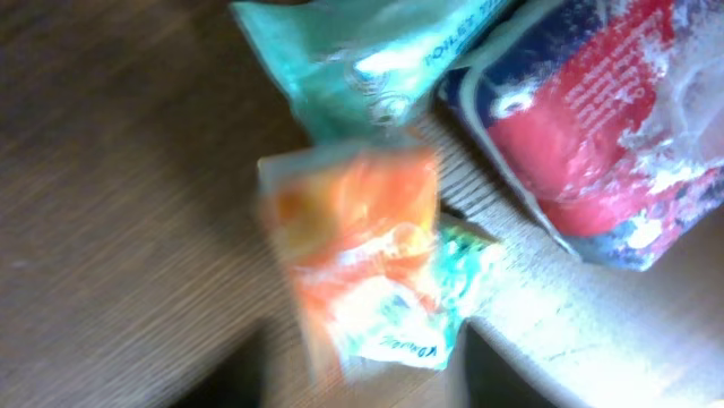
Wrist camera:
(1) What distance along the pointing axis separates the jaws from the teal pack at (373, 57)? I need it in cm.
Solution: 5.3
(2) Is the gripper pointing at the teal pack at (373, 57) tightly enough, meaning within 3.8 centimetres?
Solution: no
